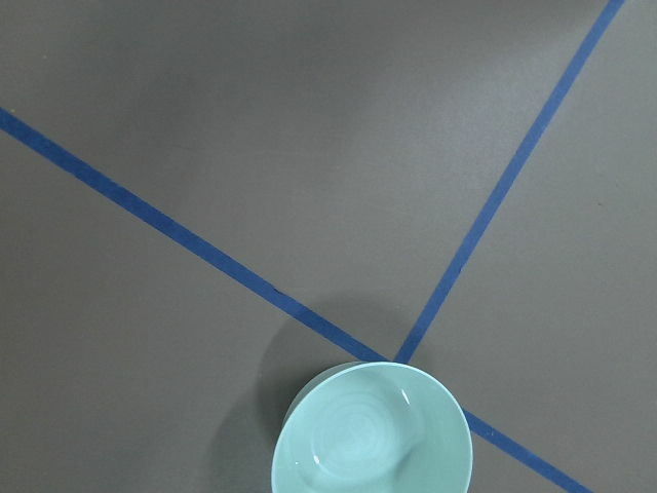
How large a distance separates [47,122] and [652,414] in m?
0.466

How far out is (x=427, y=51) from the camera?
0.319 m

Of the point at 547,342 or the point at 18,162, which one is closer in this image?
the point at 18,162

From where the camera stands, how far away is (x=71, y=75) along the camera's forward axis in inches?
10.70

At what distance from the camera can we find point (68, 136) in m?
0.272

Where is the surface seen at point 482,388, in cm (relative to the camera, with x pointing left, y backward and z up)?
(-10.8, -33.3, -9.8)

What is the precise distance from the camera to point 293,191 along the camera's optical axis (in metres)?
0.301

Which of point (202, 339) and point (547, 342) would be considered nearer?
point (202, 339)

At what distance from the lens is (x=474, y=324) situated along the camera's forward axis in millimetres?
331

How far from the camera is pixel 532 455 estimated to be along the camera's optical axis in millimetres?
343

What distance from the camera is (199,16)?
286 mm

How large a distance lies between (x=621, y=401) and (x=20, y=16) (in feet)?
1.556

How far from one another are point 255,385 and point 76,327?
0.110 m

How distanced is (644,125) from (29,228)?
1.394 feet

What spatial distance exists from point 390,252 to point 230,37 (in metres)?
0.168

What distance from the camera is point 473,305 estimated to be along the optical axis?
330mm

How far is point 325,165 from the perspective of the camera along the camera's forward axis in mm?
306

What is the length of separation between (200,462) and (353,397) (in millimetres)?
102

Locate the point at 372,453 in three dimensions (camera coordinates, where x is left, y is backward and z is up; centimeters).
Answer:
(-2.8, -31.1, -13.4)

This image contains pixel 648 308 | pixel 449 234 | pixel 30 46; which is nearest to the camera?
pixel 30 46

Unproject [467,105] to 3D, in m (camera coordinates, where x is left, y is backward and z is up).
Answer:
(-0.095, -0.326, 0.098)

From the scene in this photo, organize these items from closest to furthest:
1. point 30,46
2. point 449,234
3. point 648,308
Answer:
point 30,46 → point 449,234 → point 648,308

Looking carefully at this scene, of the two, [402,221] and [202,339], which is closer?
[202,339]
